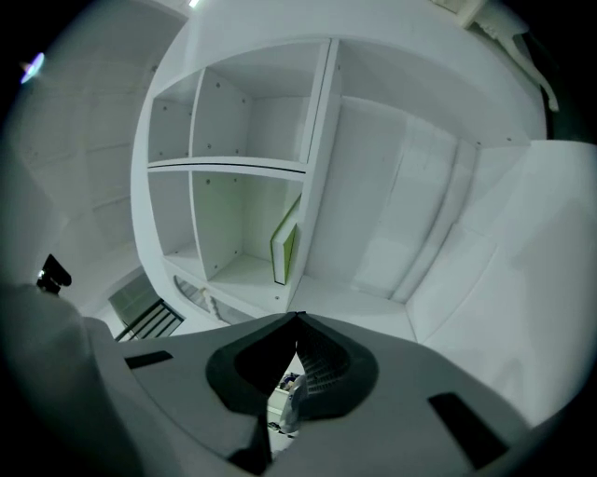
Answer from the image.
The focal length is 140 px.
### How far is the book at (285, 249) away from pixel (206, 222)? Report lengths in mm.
314 mm

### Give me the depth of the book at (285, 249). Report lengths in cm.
26.6 cm

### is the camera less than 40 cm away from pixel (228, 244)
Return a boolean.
false

